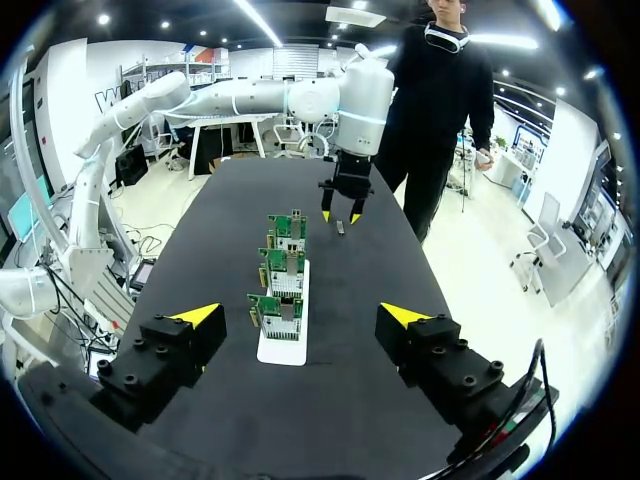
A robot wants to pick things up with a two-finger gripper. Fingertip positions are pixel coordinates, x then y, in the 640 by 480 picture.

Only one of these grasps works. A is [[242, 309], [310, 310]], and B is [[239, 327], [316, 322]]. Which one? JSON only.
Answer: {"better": "A", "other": "slips"}

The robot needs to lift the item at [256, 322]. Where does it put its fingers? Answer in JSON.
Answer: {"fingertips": [[244, 309], [308, 311]]}

